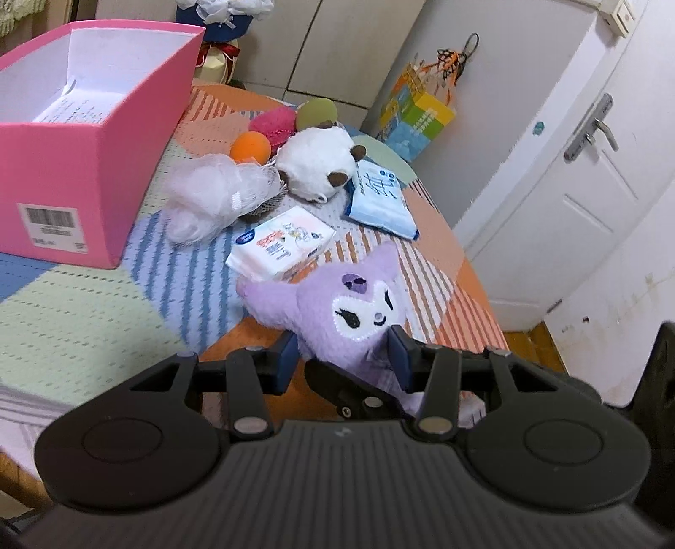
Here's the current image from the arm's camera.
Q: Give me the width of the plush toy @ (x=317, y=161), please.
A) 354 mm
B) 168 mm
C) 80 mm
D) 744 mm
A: C) 80 mm
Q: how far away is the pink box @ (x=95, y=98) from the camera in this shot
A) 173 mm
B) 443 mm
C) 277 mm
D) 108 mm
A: C) 277 mm
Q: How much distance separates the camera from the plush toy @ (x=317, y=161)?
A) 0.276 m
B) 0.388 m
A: A) 0.276 m
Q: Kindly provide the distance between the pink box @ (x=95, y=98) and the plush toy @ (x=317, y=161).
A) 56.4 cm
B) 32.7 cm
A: B) 32.7 cm
